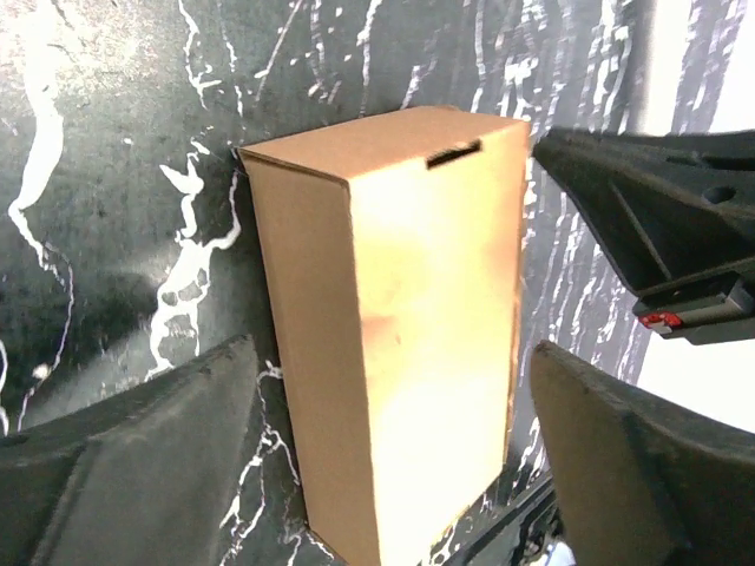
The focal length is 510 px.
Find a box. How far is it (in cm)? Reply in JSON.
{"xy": [392, 330], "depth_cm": 16.2}
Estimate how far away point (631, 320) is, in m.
0.621
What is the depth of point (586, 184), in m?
0.214
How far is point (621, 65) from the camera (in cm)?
37.5
